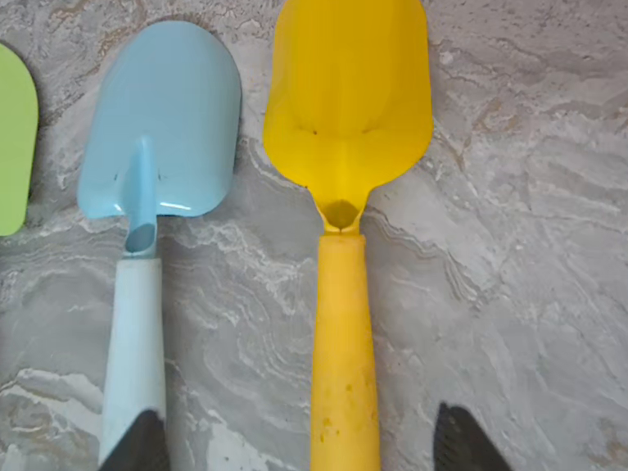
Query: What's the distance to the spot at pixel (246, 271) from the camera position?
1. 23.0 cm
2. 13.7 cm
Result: 1.
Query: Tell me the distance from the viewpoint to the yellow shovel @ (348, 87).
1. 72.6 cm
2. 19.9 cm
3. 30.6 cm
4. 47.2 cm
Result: 2.
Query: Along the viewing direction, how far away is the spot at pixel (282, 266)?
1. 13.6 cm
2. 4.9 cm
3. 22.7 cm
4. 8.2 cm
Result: 3.
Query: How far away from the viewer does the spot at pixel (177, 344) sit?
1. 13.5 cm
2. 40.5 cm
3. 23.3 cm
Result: 3.
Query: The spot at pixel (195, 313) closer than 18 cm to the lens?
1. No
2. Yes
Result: 1.
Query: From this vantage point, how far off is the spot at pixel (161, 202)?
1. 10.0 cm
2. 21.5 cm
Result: 2.
